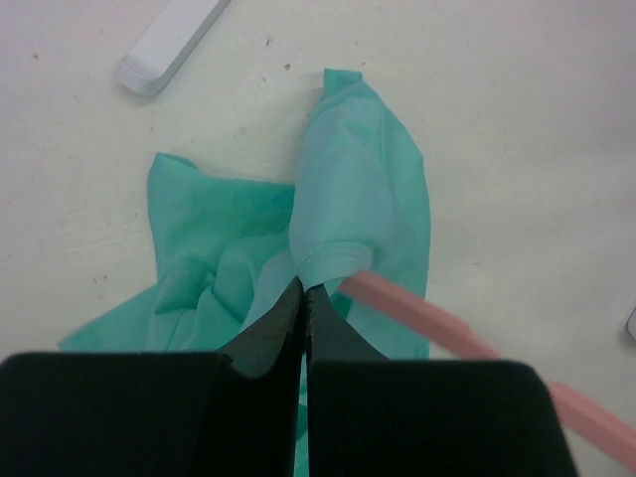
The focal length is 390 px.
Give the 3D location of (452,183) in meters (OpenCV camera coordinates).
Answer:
(0.124, -0.056, 0.373)

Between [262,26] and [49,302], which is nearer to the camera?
[49,302]

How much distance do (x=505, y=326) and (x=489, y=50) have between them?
0.908ft

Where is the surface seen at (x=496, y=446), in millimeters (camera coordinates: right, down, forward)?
(15, 18, 34)

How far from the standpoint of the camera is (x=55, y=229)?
0.303 m

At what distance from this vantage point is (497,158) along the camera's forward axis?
1.258ft

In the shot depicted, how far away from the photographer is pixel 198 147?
32.7 centimetres

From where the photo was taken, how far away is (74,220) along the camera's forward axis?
0.306 meters

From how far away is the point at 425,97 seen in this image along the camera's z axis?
1.217 feet

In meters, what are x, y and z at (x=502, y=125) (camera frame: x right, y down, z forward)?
(0.179, -0.116, 0.386)

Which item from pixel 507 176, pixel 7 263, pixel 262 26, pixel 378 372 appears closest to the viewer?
pixel 378 372

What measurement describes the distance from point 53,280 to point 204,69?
21.2 cm

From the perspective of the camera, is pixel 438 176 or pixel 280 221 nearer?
pixel 280 221

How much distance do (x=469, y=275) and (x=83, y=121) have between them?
364 mm

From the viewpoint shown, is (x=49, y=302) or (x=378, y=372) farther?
(x=49, y=302)

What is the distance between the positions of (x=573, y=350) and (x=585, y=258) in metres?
0.095

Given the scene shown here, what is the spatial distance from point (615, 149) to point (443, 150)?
0.203 meters

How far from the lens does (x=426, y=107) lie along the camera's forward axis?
1.216 ft

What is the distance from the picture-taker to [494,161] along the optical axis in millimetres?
383

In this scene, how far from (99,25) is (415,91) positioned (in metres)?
0.280

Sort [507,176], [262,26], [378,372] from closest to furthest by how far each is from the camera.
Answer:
1. [378,372]
2. [262,26]
3. [507,176]

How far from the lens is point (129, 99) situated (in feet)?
1.044

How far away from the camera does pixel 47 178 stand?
0.304 meters
